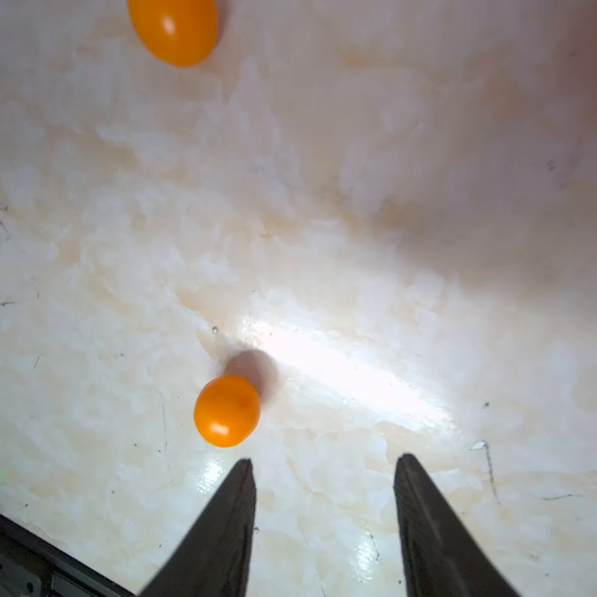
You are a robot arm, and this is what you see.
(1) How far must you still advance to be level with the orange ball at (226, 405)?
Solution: 2.2 in.
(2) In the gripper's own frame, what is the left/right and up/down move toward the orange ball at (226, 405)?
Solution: Left by 1.8 in, down by 1.2 in.
